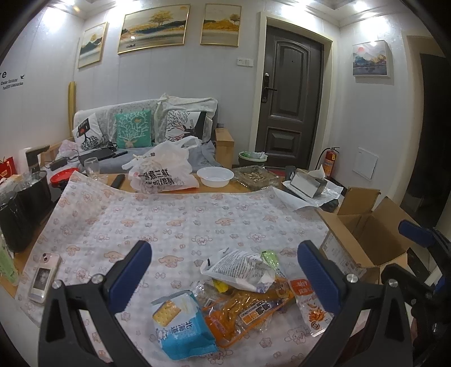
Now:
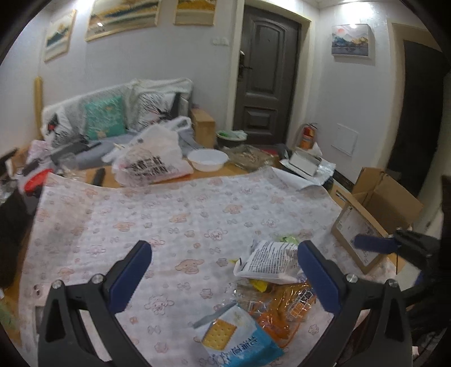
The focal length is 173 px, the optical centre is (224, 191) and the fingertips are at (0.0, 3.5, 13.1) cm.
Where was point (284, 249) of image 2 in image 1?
[245, 256]
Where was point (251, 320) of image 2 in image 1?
[195, 308]
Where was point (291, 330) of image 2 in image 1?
[236, 334]
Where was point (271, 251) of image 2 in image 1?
[235, 257]
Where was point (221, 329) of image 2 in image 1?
[169, 309]
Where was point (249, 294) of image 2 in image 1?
[210, 292]
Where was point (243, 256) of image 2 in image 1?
[212, 258]
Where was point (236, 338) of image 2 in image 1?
[177, 319]
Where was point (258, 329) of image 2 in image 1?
[197, 316]
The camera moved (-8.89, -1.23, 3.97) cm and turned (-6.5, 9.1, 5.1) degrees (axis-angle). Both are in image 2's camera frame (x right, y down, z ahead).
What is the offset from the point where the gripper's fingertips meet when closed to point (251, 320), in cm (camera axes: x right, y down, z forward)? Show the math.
Same point in image 1: (195, 308)
Lens distortion: too large to triangulate
Estimated depth ≈ 15.9 cm
Right of the camera ≈ 3.2 cm
Down from the camera ≈ 15.2 cm
Offset = (right, down, depth) - fingertips = (3.2, 15.2, 15.9) - (0.0, 3.5, 13.1) = (3.2, 11.7, 2.8) cm
Between the fingers? no
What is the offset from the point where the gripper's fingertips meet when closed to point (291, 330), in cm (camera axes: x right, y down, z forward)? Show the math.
Same point in image 1: (236, 334)
Lens distortion: too large to triangulate
Estimated depth ≈ 16.9 cm
Right of the camera ≈ 9.2 cm
Down from the camera ≈ 19.3 cm
Offset = (right, down, depth) - fingertips = (9.2, 19.3, 16.9) - (0.0, 3.5, 13.1) = (9.2, 15.8, 3.8) cm
Between the fingers? no
